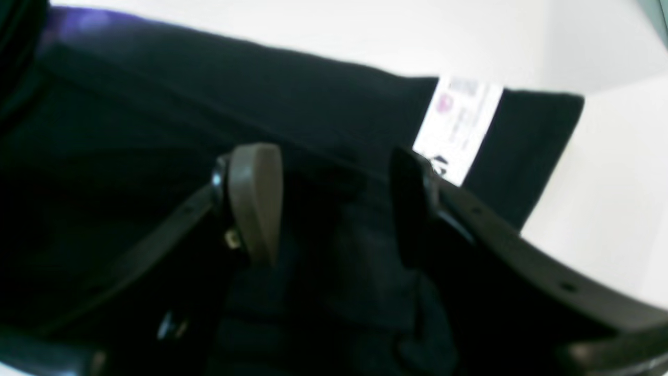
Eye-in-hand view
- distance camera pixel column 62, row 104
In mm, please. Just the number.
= 128
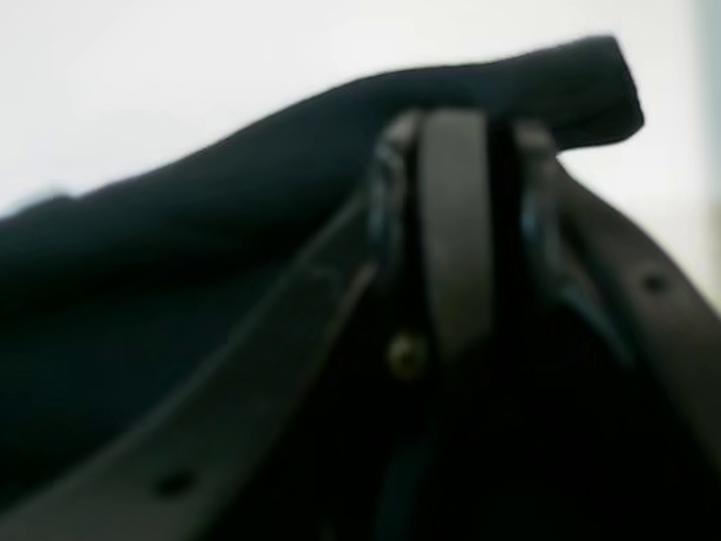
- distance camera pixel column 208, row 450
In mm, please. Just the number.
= 66
